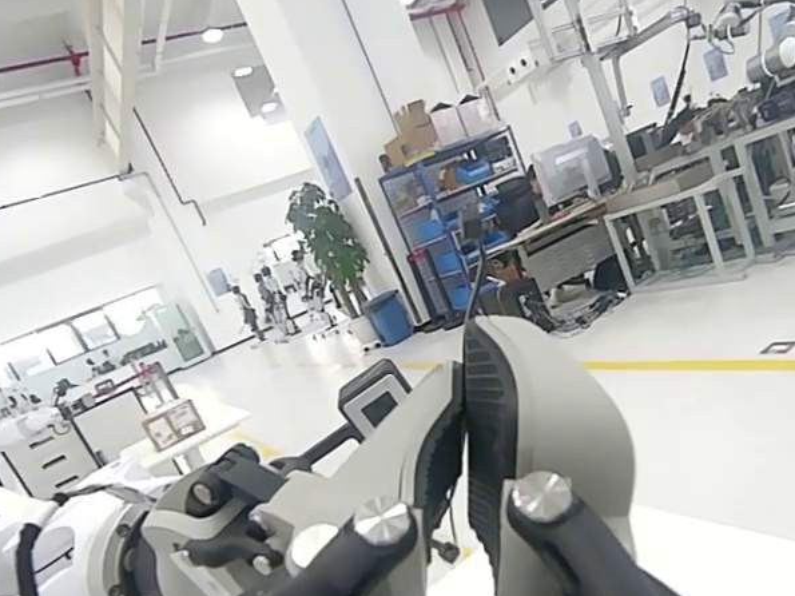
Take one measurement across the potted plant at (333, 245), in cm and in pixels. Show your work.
Real size ≈ 117.5 cm
Endpoints: (301, 187), (364, 301)
Size in pixels = √((364 − 301)² + (301 − 187)²) = 130 px
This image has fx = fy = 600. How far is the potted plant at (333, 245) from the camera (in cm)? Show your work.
Depth = focal length × real size ÷ size in pixels = 600 × 117.5 ÷ 130 = 542.3 cm
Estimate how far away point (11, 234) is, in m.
6.14
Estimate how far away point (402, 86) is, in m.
4.57
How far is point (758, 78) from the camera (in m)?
3.53
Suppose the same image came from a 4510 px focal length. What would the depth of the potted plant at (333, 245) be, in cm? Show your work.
Depth = focal length × real size ÷ size in pixels = 4510 × 117.5 ÷ 130 = 4076.3 cm
